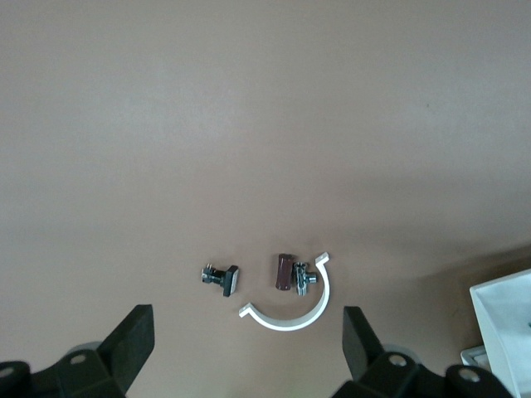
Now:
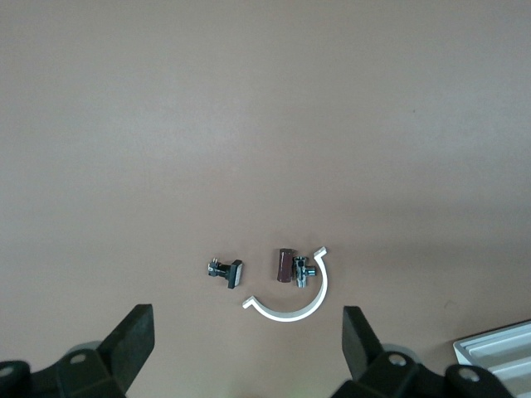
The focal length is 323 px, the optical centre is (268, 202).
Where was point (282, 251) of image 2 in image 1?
[281, 257]
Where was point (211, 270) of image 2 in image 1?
[205, 277]
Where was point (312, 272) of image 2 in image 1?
[313, 279]
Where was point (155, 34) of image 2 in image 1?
[140, 16]
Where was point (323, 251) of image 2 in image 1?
[326, 258]
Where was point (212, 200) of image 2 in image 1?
[206, 202]
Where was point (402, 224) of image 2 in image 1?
[411, 228]
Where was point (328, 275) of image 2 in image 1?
[331, 283]
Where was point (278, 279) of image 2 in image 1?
[277, 286]
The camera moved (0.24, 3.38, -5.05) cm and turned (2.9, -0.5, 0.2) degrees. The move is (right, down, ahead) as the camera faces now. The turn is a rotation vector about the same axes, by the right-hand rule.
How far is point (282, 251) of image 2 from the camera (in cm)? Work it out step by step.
Same point in image 1: (281, 257)
Lens distortion: small
Corrected for the turn = (281, 257) rotated by (-2.9, 0.5, -0.2) degrees = (284, 274)
Parallax in y = 274 - 251 = 23 px
Pixels from centre = 274 - 202 = 72 px
Depth = (focal length * move down - pixels from centre * move ahead) / parallax = (323 * 3.38 - 72 * (-5.05)) / 23 = (1091.74 - (-363.6)) / 23 = 1455.34 / 23 = 63.3 cm
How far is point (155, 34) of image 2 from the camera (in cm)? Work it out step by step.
Same point in image 1: (140, 16)
Lens distortion: small
Corrected for the turn = (140, 16) rotated by (-2.9, 0.5, -0.2) degrees = (146, 38)
Parallax in x = 146 - 155 = -9 px, too small to triangulate
Depth ≈ 60.0 cm
